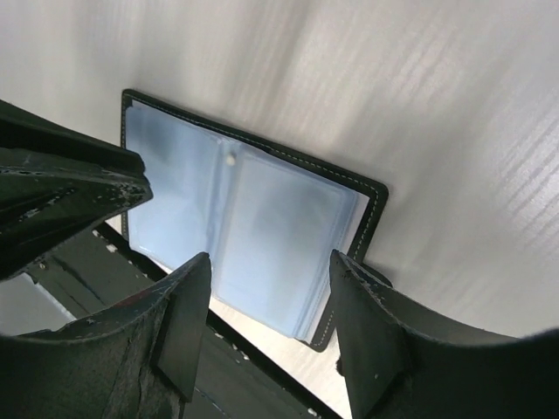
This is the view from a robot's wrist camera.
Query: For the next grasp on the card holder at (241,198), shift left or shift right? Use a full sentence.
Result: The lateral correction needed for the card holder at (241,198) is to the left.
Query: Given the gripper's current pointing direction, how far ahead of the fingertips is the card holder at (241,198)? Use a full sentence.
Result: In the pointing direction, the distance still to close between the jaws and the card holder at (241,198) is 1.5 inches.
